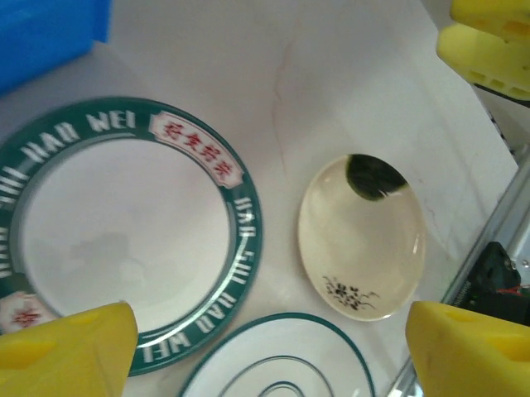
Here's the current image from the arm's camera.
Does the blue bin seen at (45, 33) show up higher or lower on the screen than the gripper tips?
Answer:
In the image, the blue bin seen at (45, 33) appears higher than the gripper tips.
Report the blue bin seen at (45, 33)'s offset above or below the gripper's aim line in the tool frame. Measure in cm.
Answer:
The up/down offset of the blue bin seen at (45, 33) from the tool axis, in the gripper's frame, is 7.7 cm up.
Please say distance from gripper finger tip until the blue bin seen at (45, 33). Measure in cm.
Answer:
The fingertips are 18.9 cm from the blue bin seen at (45, 33).
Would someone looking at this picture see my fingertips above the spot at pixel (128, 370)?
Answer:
Yes.
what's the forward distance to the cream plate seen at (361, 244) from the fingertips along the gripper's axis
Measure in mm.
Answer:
It's 195 mm.
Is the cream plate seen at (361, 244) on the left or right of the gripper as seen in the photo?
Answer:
The cream plate seen at (361, 244)? right.
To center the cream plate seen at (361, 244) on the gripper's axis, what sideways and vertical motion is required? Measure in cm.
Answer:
To line the gripper up with the cream plate seen at (361, 244) in its own frame, it should move 9.0 cm to the right and 10.4 cm down.
